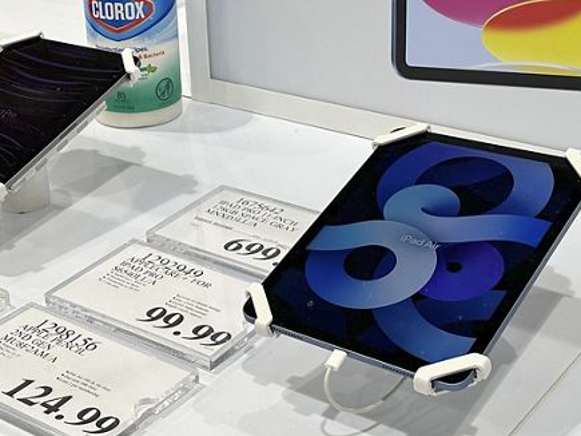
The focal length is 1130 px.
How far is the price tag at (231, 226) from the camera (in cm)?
102.1
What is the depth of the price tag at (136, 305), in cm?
91.4
